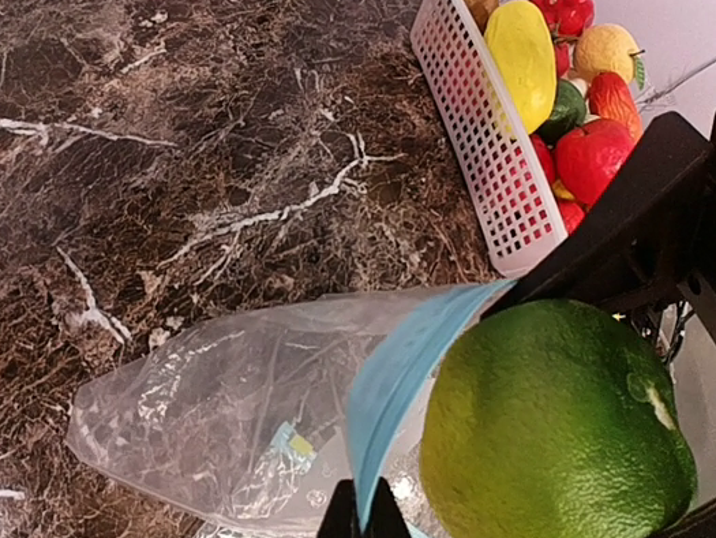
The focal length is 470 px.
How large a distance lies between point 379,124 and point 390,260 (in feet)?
0.410

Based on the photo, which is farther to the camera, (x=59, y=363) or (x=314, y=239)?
(x=314, y=239)

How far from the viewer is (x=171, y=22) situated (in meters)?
0.322

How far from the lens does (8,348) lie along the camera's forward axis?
20.8 cm

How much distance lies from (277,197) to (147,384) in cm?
15.5

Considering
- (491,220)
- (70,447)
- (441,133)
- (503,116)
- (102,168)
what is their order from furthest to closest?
(441,133)
(491,220)
(503,116)
(102,168)
(70,447)

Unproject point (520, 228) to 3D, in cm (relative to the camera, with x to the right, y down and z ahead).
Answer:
(12.8, -3.1, 35.4)

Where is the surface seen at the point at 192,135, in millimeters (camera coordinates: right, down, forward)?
(-115, -92, 304)

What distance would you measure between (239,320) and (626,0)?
0.657m

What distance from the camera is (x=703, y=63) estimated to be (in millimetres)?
501

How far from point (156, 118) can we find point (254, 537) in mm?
280

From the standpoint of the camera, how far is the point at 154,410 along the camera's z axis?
0.235 metres

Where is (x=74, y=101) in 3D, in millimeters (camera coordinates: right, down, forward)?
(-194, -112, 265)

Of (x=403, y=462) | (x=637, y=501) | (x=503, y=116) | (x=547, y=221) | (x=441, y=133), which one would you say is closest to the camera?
(x=637, y=501)

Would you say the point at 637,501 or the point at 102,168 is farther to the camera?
the point at 102,168

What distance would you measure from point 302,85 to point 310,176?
0.088 metres

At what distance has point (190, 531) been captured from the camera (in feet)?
0.745

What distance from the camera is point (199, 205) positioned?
29.3 centimetres

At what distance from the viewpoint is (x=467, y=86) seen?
0.378 m

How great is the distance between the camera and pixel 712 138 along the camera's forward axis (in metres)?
0.105

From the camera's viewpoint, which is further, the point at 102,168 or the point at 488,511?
the point at 102,168

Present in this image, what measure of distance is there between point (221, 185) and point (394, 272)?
14.3 cm

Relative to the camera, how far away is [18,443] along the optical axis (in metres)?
0.195
